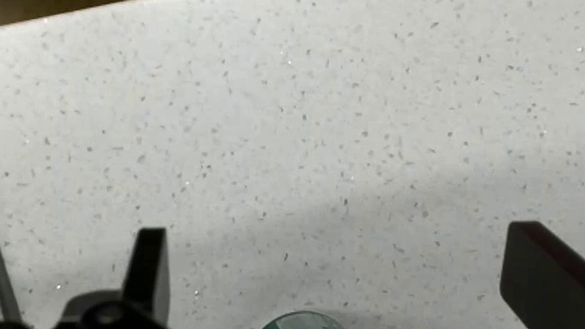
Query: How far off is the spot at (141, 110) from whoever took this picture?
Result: It's about 28.2 cm away.
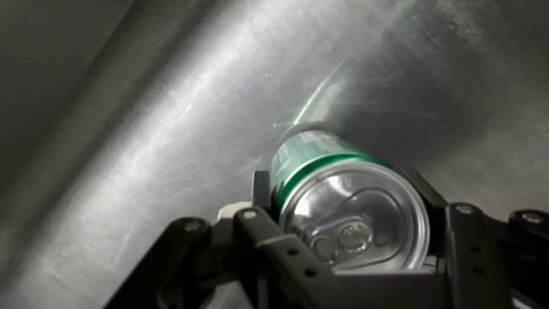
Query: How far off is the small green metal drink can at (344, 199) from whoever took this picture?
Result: It's about 14.0 cm away.
